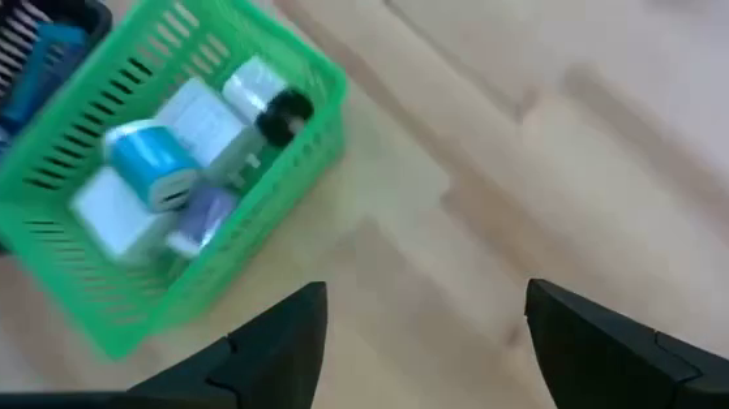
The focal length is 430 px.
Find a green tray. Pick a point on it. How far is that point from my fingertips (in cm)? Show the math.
Where the fingertips would meet: pixel (437, 303), depth: about 10.9 cm
Green tray: pixel (179, 39), depth: about 21.8 cm
Ahead = object depth - fingertip depth = 21.8 - 10.9 = 10.9 cm
Right of the fingertips: about -12.2 cm
Down from the fingertips: about -11.7 cm
Straight-line distance = sqrt(ahead^2 + right^2 + down^2) = sqrt(10.9^2 + (-12.2)^2 + (-11.7)^2) = 20.1 cm
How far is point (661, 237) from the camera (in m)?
0.195
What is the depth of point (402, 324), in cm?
21.0
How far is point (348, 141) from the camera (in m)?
0.228
